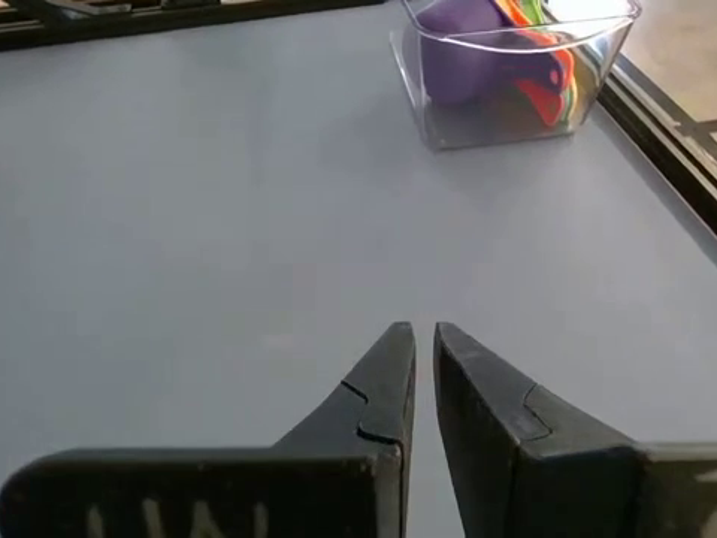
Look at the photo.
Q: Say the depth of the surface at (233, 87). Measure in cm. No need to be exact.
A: 51cm.
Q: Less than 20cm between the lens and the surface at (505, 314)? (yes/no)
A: No.
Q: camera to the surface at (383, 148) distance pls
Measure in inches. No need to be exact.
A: 17in.
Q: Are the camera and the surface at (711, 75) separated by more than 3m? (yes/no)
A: No.
